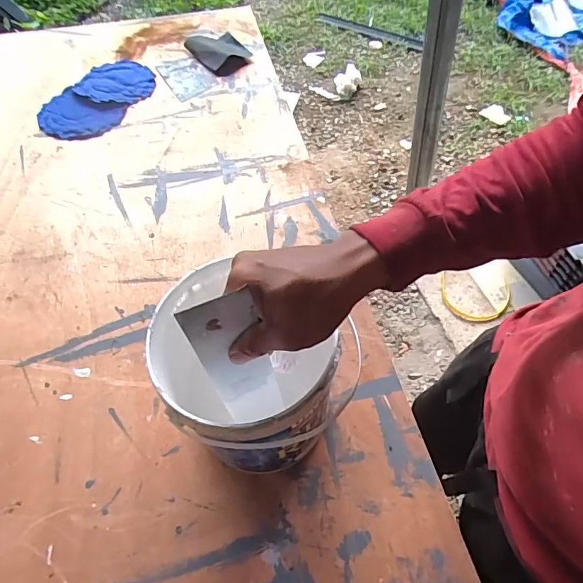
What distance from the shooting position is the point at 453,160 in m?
1.864

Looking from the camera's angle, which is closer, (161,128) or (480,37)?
(161,128)

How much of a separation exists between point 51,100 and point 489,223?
0.941 m

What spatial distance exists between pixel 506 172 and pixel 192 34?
3.220 feet

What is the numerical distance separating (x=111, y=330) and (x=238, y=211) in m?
0.282

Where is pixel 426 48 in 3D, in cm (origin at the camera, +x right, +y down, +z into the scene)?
(32.1, -57.6, 102.1)

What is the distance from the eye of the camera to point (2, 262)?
0.688 metres

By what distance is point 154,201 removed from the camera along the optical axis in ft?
2.467

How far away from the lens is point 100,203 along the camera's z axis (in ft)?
2.468

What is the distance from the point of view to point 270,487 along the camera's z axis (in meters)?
0.500

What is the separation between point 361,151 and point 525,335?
1615mm

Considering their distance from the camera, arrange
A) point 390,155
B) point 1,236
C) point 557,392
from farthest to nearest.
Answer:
point 390,155, point 1,236, point 557,392

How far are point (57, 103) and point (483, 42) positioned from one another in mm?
2349

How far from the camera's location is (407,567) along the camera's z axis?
45.1 centimetres

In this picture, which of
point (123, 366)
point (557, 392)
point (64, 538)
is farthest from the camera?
point (123, 366)

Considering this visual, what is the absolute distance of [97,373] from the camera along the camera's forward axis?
1.913 ft

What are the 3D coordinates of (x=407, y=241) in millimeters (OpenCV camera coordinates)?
(82, -35, 303)

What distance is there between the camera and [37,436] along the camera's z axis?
1.772 ft

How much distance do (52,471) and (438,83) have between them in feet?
3.703

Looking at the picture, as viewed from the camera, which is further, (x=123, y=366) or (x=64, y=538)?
(x=123, y=366)

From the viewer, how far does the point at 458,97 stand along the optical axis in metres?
2.101

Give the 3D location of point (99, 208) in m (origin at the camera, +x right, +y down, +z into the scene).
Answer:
(-0.333, -0.144, 0.746)

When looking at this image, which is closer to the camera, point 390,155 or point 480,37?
point 390,155
